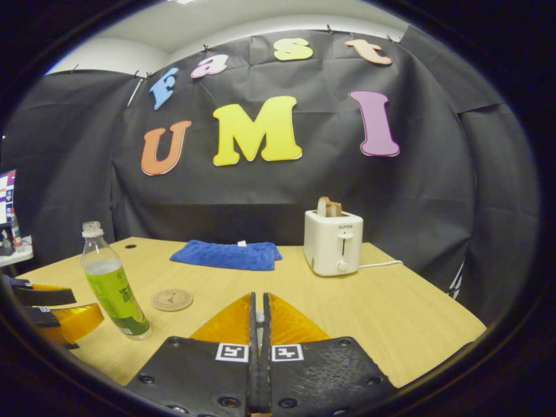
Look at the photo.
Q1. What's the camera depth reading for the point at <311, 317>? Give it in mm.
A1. 274 millimetres

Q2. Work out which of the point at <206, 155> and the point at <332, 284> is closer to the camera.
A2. The point at <332, 284>

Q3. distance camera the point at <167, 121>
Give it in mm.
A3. 837 millimetres

